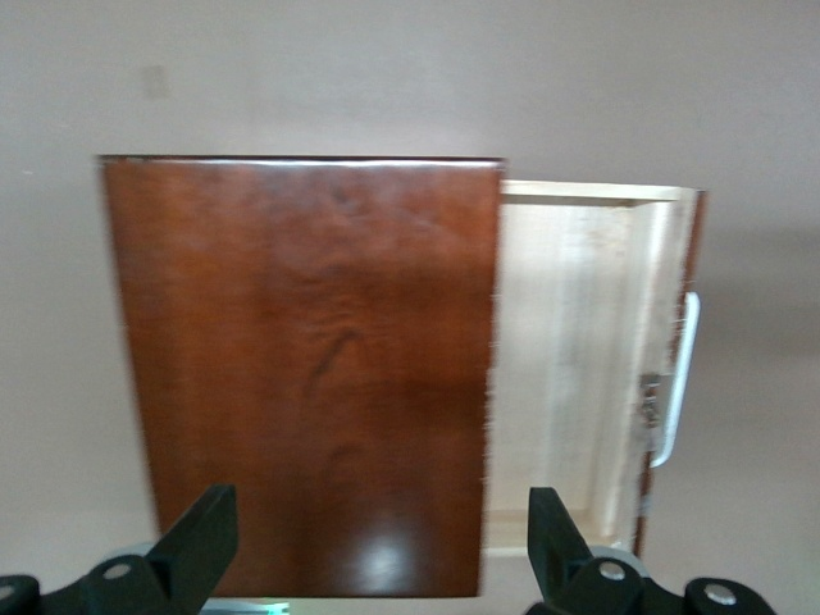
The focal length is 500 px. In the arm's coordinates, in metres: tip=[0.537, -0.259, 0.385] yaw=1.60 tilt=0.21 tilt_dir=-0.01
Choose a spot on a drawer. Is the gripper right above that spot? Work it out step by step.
Drawer: pixel (575, 370)
Where the gripper would land: (400, 324)
Error right in the image ≈ 0.153 m
Error up in the image ≈ -0.076 m
Image right, in the arm's axes = (cos(yaw), sin(yaw)) = (cos(1.60), sin(1.60)) = (-0.029, 1.000)
Image up, in the arm's axes = (-sin(yaw), cos(yaw)) = (-1.000, -0.029)
Move = error right × image right + error up × image up = 0.153 × (-0.029, 1.000) + (-0.076) × (-1.000, -0.029) = (0.072, 0.155) m
Goal = tip + move = (0.537, -0.259) + (0.072, 0.155) = (0.609, -0.104) m
Distance to move = √(0.072² + 0.155²) = 0.171 m
Lined up (within 0.02 m)? 0.171 ≥ 0.02, so no
